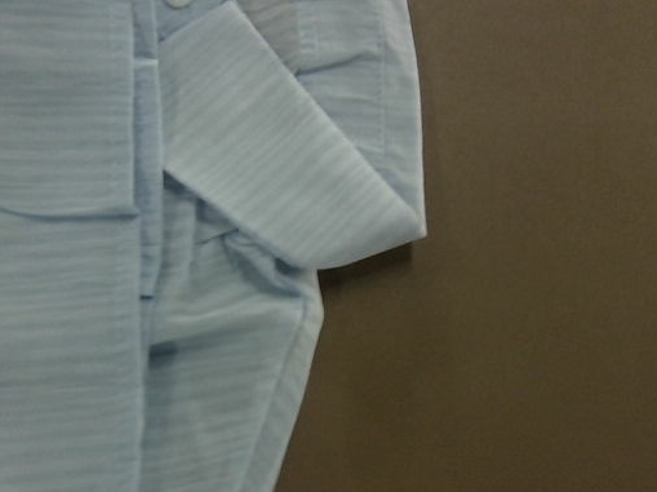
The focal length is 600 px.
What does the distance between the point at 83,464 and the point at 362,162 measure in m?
0.129

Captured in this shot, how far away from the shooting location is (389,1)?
0.216 m

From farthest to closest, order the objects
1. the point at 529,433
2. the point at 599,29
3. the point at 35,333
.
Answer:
the point at 599,29 → the point at 529,433 → the point at 35,333

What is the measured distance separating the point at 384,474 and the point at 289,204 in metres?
0.092

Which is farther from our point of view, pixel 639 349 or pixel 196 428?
pixel 639 349

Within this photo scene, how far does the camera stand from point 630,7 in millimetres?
233

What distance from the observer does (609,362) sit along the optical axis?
0.693 ft

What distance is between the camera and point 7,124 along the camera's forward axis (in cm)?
19.0

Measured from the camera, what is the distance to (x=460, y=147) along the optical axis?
0.704 feet

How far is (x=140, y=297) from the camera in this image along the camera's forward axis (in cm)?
18.7

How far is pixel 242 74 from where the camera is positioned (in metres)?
0.203

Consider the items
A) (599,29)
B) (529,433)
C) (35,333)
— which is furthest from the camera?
(599,29)

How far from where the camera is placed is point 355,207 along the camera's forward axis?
0.192m

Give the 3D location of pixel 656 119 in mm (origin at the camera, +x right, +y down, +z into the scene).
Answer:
(122, -47, 227)

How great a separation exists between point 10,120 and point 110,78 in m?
0.035

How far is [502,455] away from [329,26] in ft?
0.518

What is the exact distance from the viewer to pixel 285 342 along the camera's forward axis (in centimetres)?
19.1

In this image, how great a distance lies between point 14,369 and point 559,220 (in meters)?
0.188

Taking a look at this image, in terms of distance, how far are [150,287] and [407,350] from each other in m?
0.087

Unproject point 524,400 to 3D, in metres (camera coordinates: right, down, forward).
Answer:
(0.066, 0.052, 0.205)

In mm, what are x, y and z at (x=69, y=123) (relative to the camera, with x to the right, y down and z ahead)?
(-85, -40, 193)

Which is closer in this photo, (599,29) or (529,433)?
(529,433)
